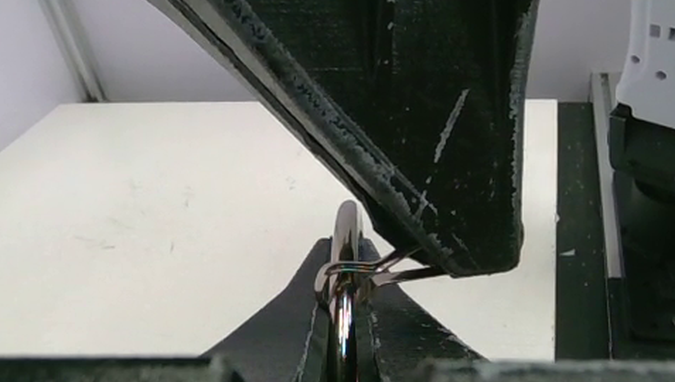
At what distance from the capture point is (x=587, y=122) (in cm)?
65.2

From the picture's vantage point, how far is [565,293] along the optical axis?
0.466 meters

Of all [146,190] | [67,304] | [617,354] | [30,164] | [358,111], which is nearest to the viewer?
[358,111]

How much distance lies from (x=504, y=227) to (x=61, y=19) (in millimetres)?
895

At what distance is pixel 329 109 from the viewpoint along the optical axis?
0.299ft

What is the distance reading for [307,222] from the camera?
0.582m

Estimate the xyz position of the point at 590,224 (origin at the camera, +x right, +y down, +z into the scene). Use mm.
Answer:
(219, 28, 523)

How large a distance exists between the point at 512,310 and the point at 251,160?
1.141 feet

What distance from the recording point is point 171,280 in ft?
1.793

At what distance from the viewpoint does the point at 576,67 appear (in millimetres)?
723

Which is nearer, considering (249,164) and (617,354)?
(617,354)

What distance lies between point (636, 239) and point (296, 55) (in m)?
0.452

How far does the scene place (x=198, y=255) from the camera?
1.870 ft

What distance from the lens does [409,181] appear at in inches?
3.78

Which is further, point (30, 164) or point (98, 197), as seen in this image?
point (30, 164)

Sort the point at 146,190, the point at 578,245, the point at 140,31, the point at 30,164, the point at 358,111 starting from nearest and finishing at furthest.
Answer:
the point at 358,111
the point at 578,245
the point at 146,190
the point at 30,164
the point at 140,31

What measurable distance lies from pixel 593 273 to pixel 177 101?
0.638 metres

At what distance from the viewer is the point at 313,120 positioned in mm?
91

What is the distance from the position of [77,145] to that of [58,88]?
0.506 feet

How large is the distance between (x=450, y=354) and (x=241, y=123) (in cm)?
70.9

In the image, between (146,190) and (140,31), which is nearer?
(146,190)

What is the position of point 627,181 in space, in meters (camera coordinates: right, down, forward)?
(0.256, -0.008, 0.532)

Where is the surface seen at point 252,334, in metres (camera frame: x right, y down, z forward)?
(-0.012, 0.020, 0.089)
